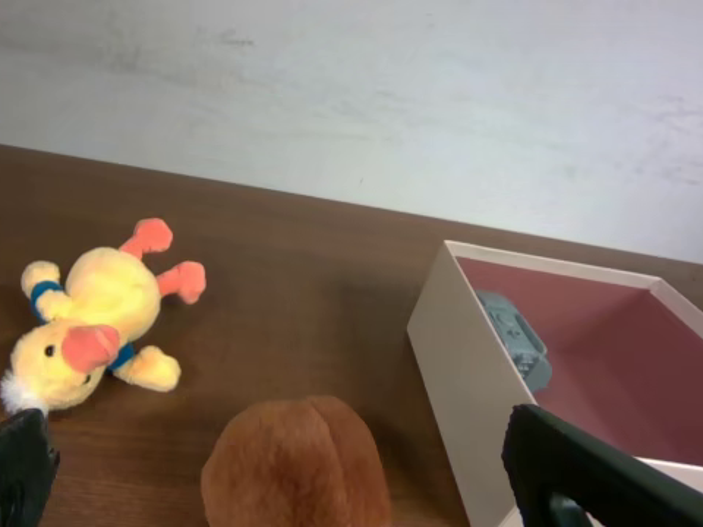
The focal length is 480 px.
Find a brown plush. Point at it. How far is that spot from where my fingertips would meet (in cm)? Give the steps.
Where the fingertips would meet: at (279, 433), depth ~ 9.5 cm
Brown plush: at (293, 470), depth ~ 18.9 cm
Forward = object depth - fingertip depth = 18.9 - 9.5 = 9.4 cm
Right of the fingertips ~ 0.5 cm
Down from the fingertips ~ 4.8 cm
Total distance = sqrt(forward**2 + right**2 + down**2) = sqrt(9.4**2 + 0.5**2 + 4.8**2) = 10.6 cm
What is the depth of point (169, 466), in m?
0.266
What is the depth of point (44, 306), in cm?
28.8
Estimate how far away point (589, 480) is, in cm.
7.1
